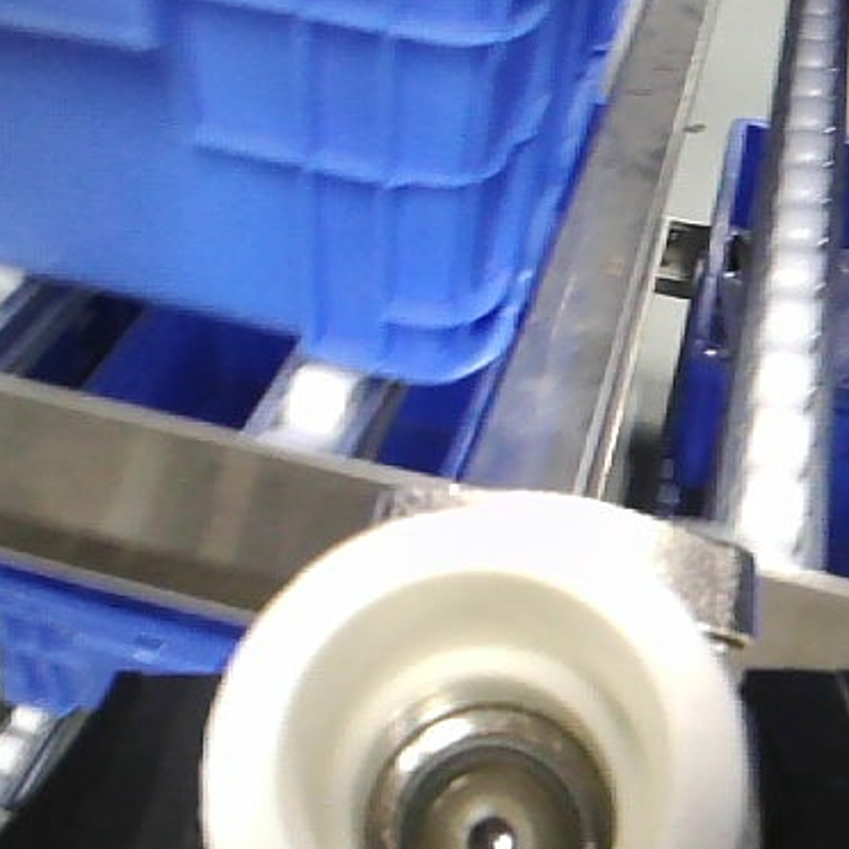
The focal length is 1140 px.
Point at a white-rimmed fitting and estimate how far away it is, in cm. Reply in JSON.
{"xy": [306, 690], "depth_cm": 9.2}
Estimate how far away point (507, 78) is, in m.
0.343
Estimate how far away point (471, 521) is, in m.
0.099
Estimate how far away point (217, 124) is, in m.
0.360
